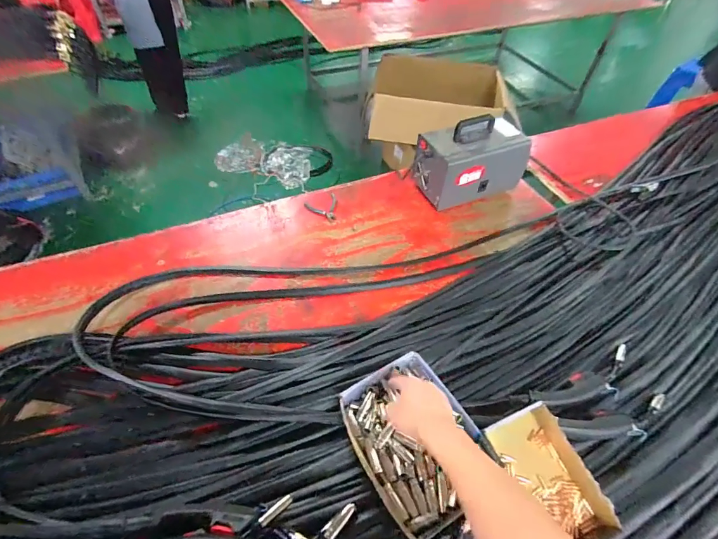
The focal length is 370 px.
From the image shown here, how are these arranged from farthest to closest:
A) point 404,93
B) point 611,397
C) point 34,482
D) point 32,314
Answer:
point 404,93 → point 32,314 → point 611,397 → point 34,482

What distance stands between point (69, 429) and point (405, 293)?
72.2cm

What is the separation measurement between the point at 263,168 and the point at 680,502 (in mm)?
2379

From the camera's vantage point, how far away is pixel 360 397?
694 millimetres

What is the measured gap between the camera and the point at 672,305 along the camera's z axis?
885 millimetres

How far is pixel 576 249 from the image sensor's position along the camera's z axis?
3.335 ft

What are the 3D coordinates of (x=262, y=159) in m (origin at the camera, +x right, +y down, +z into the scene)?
(-0.661, -0.750, 2.546)

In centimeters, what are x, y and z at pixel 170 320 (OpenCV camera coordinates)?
(-42.0, 11.3, 83.5)

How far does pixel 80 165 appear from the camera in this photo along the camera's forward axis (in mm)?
2155

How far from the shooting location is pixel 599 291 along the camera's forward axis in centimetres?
92.4

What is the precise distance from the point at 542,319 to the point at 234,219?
847 mm

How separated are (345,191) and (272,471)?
2.494 ft

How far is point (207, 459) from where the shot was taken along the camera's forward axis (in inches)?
25.91

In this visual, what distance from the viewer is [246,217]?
1.06m

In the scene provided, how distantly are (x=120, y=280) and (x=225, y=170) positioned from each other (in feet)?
5.44

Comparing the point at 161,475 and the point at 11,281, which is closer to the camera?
the point at 161,475

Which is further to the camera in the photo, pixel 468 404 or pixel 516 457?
pixel 468 404

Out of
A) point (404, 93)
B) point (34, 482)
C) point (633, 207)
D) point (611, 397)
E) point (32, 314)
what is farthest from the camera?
point (404, 93)

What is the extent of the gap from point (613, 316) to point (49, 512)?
3.767 ft

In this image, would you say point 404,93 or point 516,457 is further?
point 404,93

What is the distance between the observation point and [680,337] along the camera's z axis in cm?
82.6

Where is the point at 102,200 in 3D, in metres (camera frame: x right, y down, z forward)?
(-1.500, -0.407, 2.186)

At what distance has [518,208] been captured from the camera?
114.5 centimetres
